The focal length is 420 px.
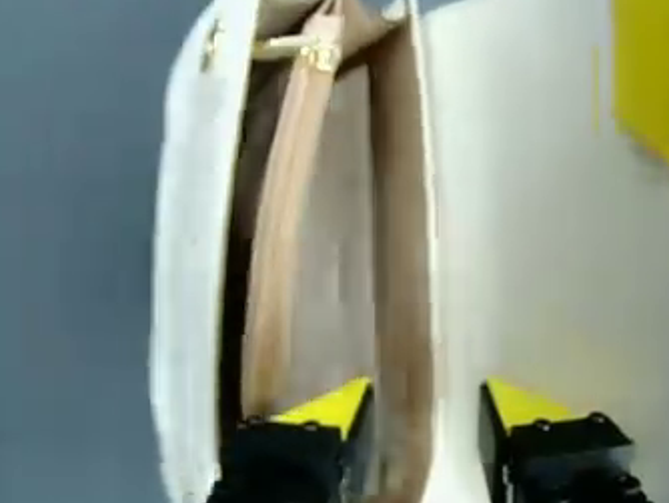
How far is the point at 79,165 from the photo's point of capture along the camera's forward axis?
19.3 cm

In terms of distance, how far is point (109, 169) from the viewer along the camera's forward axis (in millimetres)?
201

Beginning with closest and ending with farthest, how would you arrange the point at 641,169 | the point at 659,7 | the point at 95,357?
the point at 659,7 < the point at 641,169 < the point at 95,357

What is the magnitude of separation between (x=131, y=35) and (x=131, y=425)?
212 millimetres

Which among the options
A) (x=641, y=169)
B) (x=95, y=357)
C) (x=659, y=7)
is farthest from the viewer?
(x=95, y=357)

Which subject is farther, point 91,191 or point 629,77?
point 91,191

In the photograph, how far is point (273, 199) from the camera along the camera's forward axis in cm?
10.3

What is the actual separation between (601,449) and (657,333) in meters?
0.027

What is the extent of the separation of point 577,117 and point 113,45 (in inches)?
9.26

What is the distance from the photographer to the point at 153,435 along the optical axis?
0.203 m

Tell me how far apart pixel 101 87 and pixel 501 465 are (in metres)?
0.244

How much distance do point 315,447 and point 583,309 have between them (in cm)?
6.7

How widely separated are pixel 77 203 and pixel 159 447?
0.133 m

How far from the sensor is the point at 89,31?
7.55 inches

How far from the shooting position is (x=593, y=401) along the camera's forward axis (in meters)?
0.081

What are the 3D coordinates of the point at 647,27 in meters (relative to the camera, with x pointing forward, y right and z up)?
(0.051, 0.052, 0.039)

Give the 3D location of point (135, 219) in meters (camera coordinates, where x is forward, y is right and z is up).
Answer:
(0.208, -0.107, 0.015)

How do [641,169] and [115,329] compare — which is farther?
[115,329]

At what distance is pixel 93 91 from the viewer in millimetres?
196

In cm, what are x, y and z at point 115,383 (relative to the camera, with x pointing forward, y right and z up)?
(19.7, -11.9, -6.9)

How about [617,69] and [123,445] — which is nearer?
[617,69]

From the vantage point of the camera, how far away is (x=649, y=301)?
69mm

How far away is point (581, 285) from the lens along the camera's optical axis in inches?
3.40
